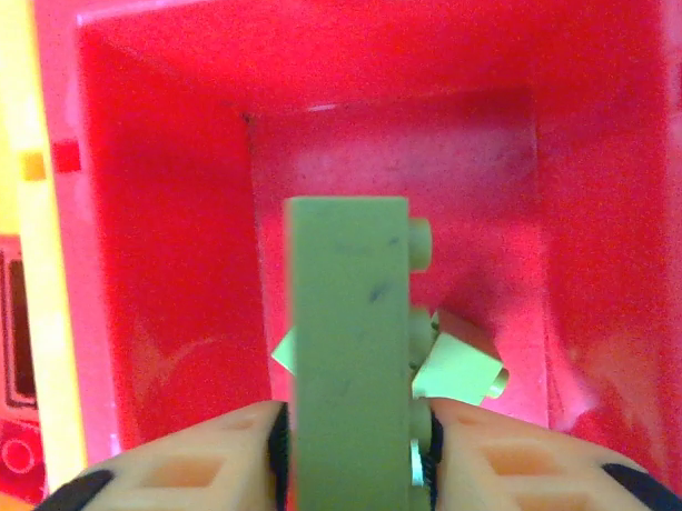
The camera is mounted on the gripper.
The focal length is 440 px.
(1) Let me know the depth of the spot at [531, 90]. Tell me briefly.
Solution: In camera coordinates, the spot at [531, 90] has a depth of 13cm.
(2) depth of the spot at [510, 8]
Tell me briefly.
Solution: The spot at [510, 8] has a depth from the camera of 9cm.
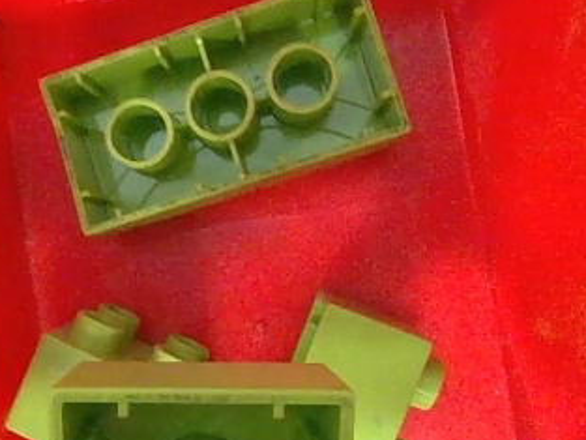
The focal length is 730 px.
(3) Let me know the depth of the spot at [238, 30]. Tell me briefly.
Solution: In camera coordinates, the spot at [238, 30] has a depth of 14cm.
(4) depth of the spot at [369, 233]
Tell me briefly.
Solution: The spot at [369, 233] has a depth from the camera of 16cm.
